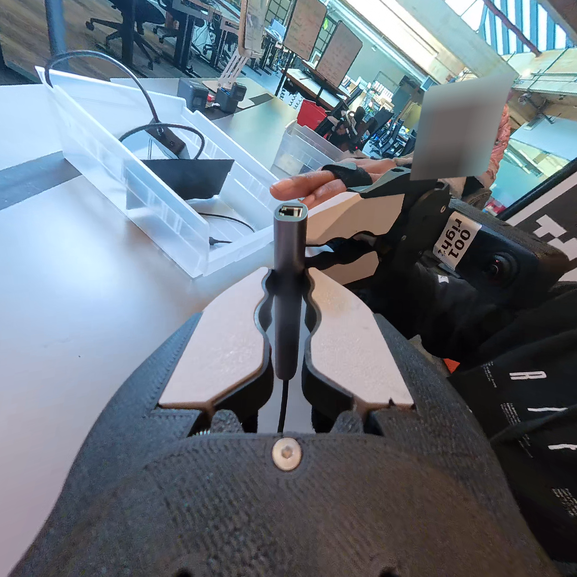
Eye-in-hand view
Q: Could you figure out which of the point at (186, 0) and the dark grey hub located at (288, 268) is farther away?
A: It would be the point at (186, 0).
Q: how far is the table located at (78, 312) from the dark grey hub located at (288, 268) in real life
A: Around 9.4 inches.
Q: I'm wondering how far the point at (331, 83) is from the tray located at (134, 190).
A: Straight line: 97.0 inches.
Q: What's the 3D distance the point at (380, 374) to the point at (441, 493)?
A: About 1.2 inches.
Q: Let me know the depth of the tray located at (134, 190).
A: It's roughly 11.7 inches from the lens.
Q: Give the depth of the table located at (78, 312) relative to the camera.
A: It's 9.3 inches away.
Q: How far away from the viewer does the point at (495, 360) sit?
A: I'd estimate 13.1 inches.
